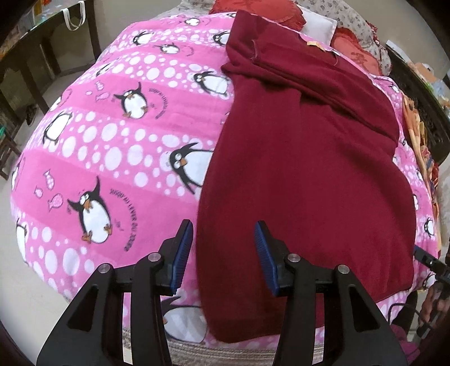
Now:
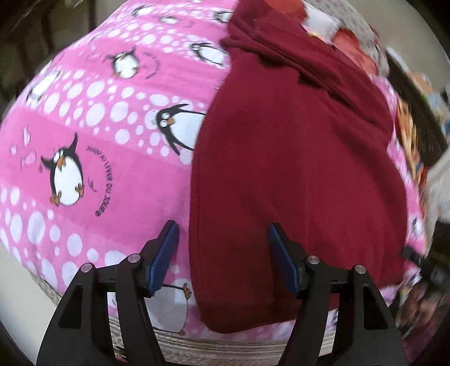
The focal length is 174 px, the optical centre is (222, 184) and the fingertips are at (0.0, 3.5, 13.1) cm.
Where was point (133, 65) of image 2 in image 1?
[141, 104]
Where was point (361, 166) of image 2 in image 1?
[364, 176]
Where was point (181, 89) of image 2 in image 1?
[190, 127]
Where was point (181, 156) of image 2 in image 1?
[195, 195]
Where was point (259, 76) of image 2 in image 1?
[262, 103]
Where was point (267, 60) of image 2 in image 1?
[270, 83]
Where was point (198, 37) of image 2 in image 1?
[200, 65]
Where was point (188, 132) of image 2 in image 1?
[200, 171]
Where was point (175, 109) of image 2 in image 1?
[187, 149]
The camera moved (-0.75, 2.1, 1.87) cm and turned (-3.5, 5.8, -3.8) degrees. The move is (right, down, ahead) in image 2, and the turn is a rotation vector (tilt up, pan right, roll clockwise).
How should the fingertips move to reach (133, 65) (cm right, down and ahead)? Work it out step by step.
In image 1: (141, 104)
Lens distortion: too large to triangulate
Estimated depth ≈ 14.7 cm
Right of the camera ≈ -10.4 cm
Down from the camera ≈ -13.8 cm
Offset = (right, down, depth) - fingertips = (-10.4, -13.8, 14.7) - (0.0, 3.5, 13.1) = (-10.4, -17.3, 1.6) cm
Would closing now pinch that exact spot? no
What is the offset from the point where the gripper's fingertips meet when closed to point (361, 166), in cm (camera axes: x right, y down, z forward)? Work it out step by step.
In image 1: (364, 176)
Lens distortion: too large to triangulate
Estimated depth ≈ 18.4 cm
Right of the camera ≈ 19.4 cm
Down from the camera ≈ -2.5 cm
Offset = (right, down, depth) - fingertips = (19.4, -2.5, 18.4) - (0.0, 3.5, 13.1) = (19.4, -6.0, 5.3) cm
Would closing now pinch that exact spot? no
